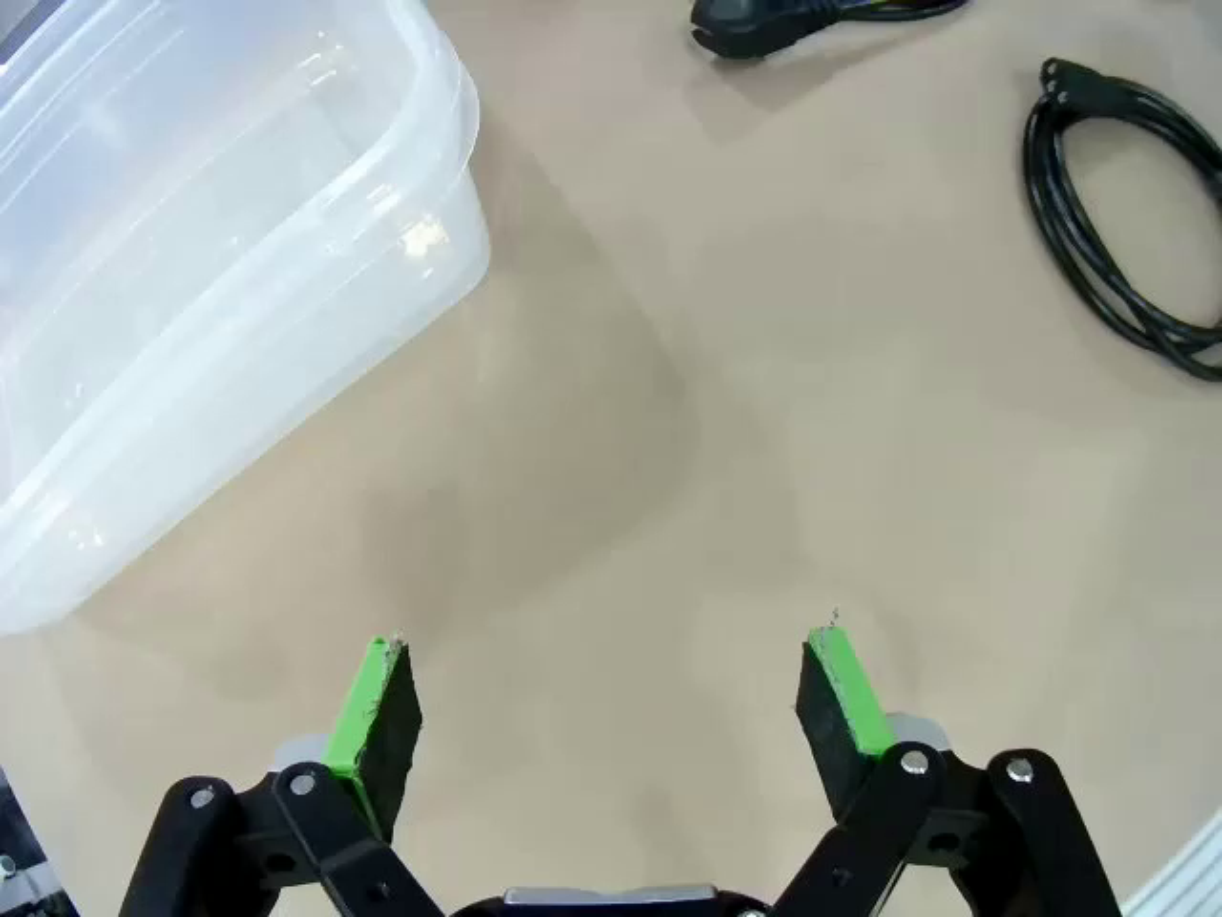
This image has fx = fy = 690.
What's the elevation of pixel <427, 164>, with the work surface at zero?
approximately 10.7 cm
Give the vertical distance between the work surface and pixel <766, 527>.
approximately 0.0 cm
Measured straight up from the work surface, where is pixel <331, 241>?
approximately 11.1 cm
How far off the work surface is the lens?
approximately 24.5 cm
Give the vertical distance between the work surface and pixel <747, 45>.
approximately 1.8 cm
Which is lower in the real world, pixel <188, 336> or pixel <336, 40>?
pixel <336, 40>
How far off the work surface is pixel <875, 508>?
approximately 0.0 cm
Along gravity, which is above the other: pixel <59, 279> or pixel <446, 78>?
pixel <446, 78>
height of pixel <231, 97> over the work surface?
approximately 1.8 cm
